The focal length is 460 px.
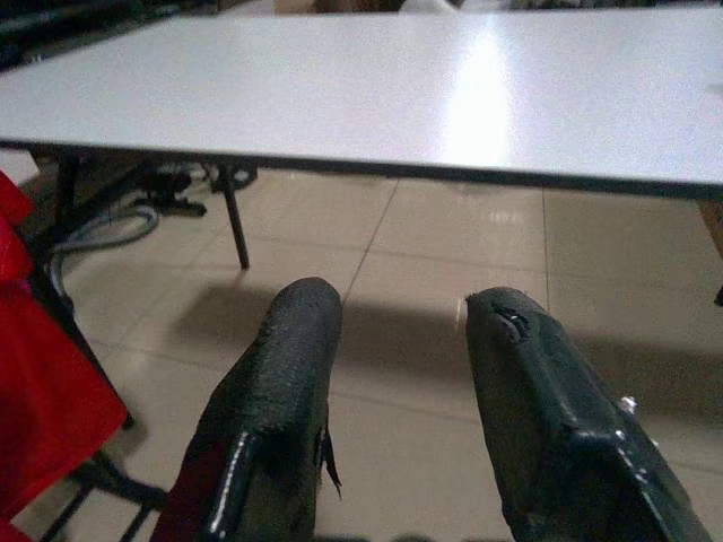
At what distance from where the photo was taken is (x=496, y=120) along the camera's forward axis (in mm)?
466

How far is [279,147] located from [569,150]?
0.871 feet

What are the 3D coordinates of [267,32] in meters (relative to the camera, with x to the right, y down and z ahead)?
(-0.190, -0.462, 0.890)

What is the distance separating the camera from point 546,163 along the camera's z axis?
388 mm

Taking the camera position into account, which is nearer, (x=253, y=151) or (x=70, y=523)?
(x=253, y=151)

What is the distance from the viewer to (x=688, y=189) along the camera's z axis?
1.163ft

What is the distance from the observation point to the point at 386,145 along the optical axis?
434 millimetres

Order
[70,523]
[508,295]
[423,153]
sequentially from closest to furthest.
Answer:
1. [508,295]
2. [423,153]
3. [70,523]

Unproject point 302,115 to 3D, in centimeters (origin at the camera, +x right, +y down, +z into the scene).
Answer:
(-6.9, -17.0, 50.6)

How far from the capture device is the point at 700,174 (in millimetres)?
358

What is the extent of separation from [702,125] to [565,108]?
0.121 m

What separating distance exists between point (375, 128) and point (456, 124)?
0.082 metres

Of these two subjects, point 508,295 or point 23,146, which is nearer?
point 508,295

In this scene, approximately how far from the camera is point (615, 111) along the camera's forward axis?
0.465 m

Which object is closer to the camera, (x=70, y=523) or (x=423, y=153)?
(x=423, y=153)

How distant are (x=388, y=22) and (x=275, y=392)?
0.977 meters

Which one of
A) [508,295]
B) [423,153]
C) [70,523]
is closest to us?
[508,295]

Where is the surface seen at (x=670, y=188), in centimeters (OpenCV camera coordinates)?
(23.7, -6.4, 35.7)

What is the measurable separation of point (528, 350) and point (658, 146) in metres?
0.421

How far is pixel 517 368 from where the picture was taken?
2.73 inches

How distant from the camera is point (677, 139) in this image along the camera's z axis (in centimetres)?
40.8

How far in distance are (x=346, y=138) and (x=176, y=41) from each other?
631 millimetres

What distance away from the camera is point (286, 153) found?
43.4 centimetres
